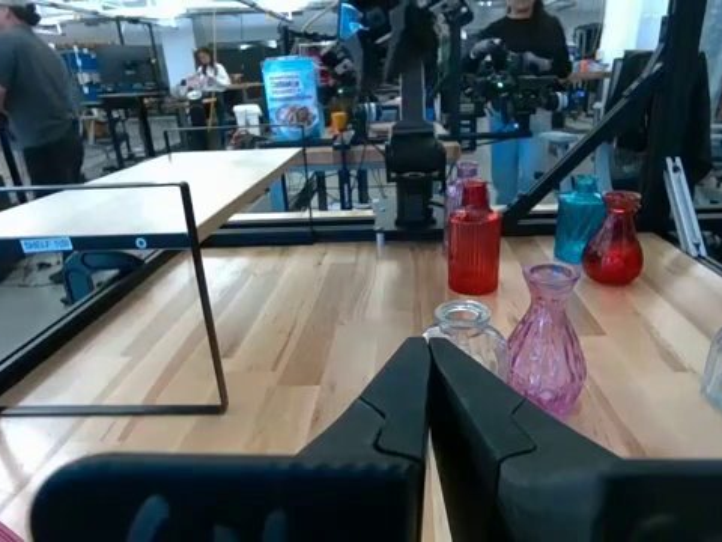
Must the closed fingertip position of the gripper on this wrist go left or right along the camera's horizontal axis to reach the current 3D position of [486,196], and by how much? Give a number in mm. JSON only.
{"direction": "right", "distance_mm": 128}

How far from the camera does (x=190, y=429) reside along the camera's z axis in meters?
0.38

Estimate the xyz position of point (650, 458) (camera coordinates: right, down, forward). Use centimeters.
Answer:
(19.2, 12.4, 30.8)

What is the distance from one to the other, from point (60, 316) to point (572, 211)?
61.2 centimetres

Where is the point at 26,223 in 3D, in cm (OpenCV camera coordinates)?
(-25.1, -3.6, 37.7)

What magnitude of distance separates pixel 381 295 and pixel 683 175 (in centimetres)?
47.8

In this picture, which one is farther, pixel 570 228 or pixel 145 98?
pixel 145 98

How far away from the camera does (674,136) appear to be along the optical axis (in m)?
0.67

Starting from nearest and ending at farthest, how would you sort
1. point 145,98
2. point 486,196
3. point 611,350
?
point 611,350
point 486,196
point 145,98

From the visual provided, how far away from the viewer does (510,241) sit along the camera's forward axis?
2.388 feet

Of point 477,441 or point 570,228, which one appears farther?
point 570,228

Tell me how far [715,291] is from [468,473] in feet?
1.95

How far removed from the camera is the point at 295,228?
784 mm

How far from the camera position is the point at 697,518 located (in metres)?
0.04

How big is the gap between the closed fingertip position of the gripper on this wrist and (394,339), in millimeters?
374

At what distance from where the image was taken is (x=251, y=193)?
1.557 feet

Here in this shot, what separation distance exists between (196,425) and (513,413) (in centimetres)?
35.7

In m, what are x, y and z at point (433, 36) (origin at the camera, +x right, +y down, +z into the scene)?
(0.078, -0.248, 0.514)

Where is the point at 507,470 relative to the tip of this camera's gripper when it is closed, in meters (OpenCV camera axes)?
(0.001, 0.004, -0.052)

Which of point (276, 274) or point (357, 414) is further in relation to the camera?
point (276, 274)

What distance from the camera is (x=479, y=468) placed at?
2.63 inches

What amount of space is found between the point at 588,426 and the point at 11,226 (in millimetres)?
446

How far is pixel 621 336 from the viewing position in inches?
17.72

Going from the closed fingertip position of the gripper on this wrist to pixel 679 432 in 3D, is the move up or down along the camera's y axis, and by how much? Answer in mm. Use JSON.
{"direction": "down", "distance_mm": 94}

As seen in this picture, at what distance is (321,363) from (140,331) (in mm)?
215

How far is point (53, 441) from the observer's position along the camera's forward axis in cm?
37.3

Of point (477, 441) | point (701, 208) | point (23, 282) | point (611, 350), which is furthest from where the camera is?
point (23, 282)
